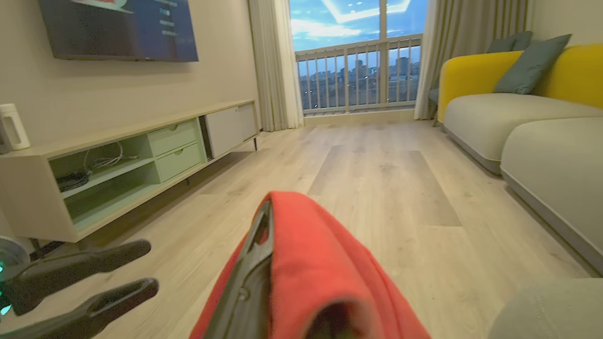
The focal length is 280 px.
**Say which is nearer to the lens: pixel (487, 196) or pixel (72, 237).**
pixel (72, 237)

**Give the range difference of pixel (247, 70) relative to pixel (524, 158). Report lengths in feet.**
roughly 7.6 feet

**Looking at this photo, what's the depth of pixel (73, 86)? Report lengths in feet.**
roughly 4.6 feet

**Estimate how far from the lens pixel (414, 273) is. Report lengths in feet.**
roughly 3.3 feet

